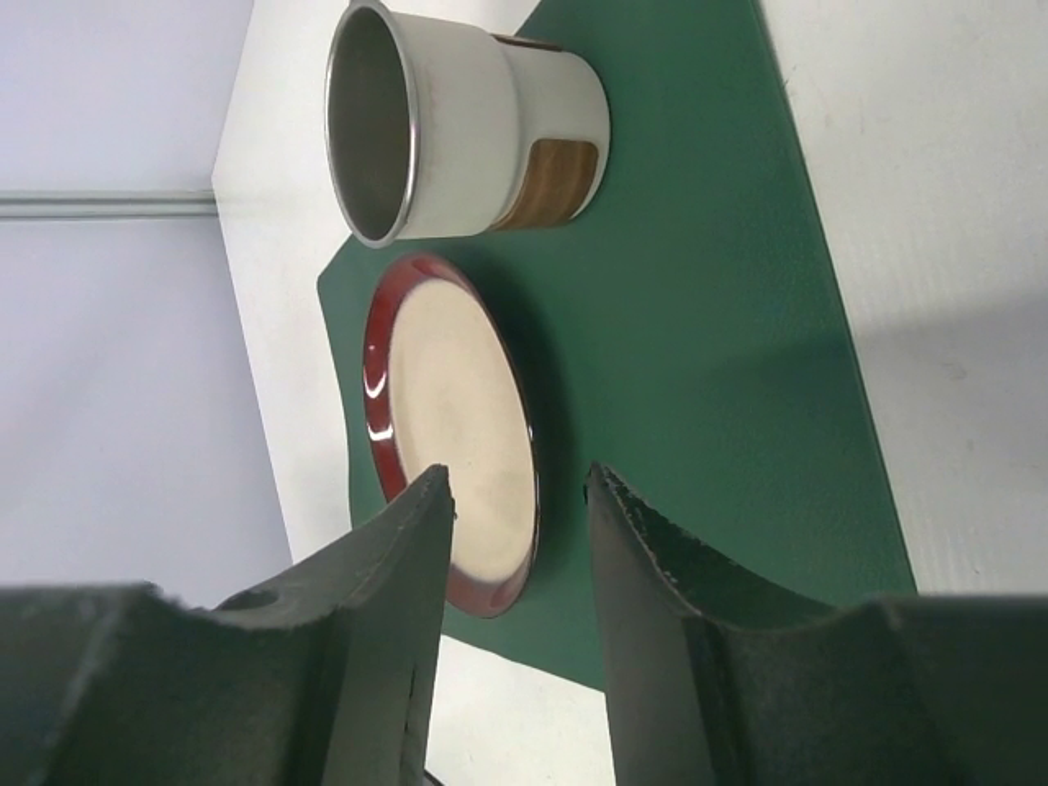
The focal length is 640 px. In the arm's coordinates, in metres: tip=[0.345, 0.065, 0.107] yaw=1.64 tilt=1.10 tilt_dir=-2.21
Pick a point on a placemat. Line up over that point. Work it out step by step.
Placemat: at (675, 326)
Where the gripper would land: (771, 413)
Gap right in the picture ≈ -0.042 m
Gap up in the picture ≈ 0.023 m
Picture right, in the arm's axes = (cos(yaw), sin(yaw)) = (cos(1.64), sin(1.64)) = (-0.069, 0.998)
Picture up, in the arm's axes = (-sin(yaw), cos(yaw)) = (-0.998, -0.069)
Move = gap right × picture right + gap up × picture up = -0.042 × (-0.069, 0.998) + 0.023 × (-0.998, -0.069) = (-0.020, -0.044) m
Goal = tip + move = (0.345, 0.065) + (-0.020, -0.044) = (0.325, 0.021) m
Length of the move = √((-0.020)² + (-0.044)²) = 0.048 m
Lined up before moving (within 0.02 m)? 0.048 ≥ 0.02, so no
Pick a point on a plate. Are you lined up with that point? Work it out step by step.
Plate: at (442, 385)
Where the gripper would land: (771, 413)
Gap right in the picture ≈ -0.204 m
Gap up in the picture ≈ -0.029 m (measured in the arm's xy plane; from this camera angle, the point appears above the landing spot)
Picture right, in the arm's axes = (cos(yaw), sin(yaw)) = (cos(1.64), sin(1.64)) = (-0.069, 0.998)
Picture up, in the arm's axes = (-sin(yaw), cos(yaw)) = (-0.998, -0.069)
Move = gap right × picture right + gap up × picture up = -0.204 × (-0.069, 0.998) + (-0.029) × (-0.998, -0.069) = (0.043, -0.202) m
Goal = tip + move = (0.345, 0.065) + (0.043, -0.202) = (0.388, -0.137) m
Length of the move = √(0.043² + (-0.202)²) = 0.207 m
Lined up (within 0.02 m)? 0.207 ≥ 0.02, so no
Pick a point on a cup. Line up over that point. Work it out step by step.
Cup: at (467, 130)
Where the gripper would land: (771, 413)
Gap right in the picture ≈ -0.069 m
Gap up in the picture ≈ 0.086 m
Picture right, in the arm's axes = (cos(yaw), sin(yaw)) = (cos(1.64), sin(1.64)) = (-0.069, 0.998)
Picture up, in the arm's axes = (-sin(yaw), cos(yaw)) = (-0.998, -0.069)
Move = gap right × picture right + gap up × picture up = -0.069 × (-0.069, 0.998) + 0.086 × (-0.998, -0.069) = (-0.081, -0.075) m
Goal = tip + move = (0.345, 0.065) + (-0.081, -0.075) = (0.264, -0.010) m
Length of the move = √((-0.081)² + (-0.075)²) = 0.110 m
Lined up before moving (within 0.02 m)? 0.110 ≥ 0.02, so no
